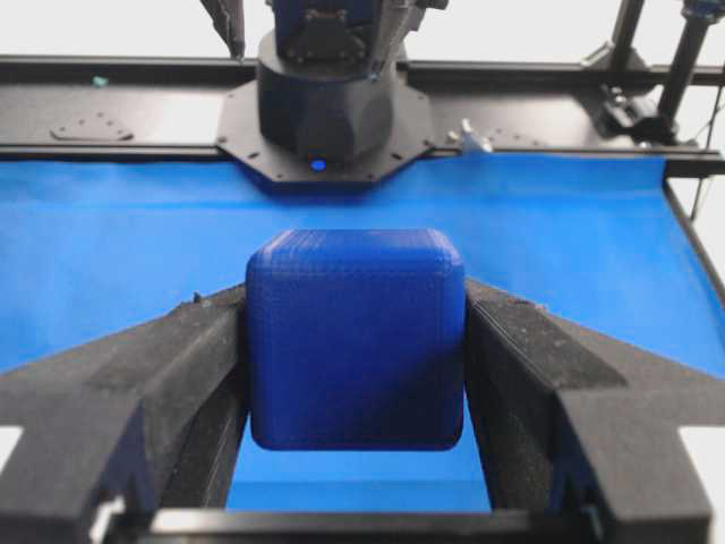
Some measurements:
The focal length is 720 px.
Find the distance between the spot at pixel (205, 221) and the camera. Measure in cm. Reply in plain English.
Along the camera's viewing axis, the spot at pixel (205, 221) is 60.7 cm out.

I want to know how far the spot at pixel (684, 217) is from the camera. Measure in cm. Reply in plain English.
The distance between the lens and the spot at pixel (684, 217) is 62.0 cm.

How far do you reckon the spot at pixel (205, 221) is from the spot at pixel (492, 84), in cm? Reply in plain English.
Going straight from the spot at pixel (205, 221) to the spot at pixel (492, 84) covers 36.9 cm.

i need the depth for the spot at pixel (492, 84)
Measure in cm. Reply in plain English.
Along the camera's viewing axis, the spot at pixel (492, 84) is 79.0 cm out.

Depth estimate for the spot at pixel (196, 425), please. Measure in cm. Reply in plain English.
In camera coordinates, the spot at pixel (196, 425) has a depth of 13.3 cm.

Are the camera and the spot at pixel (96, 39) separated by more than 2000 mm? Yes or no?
No.

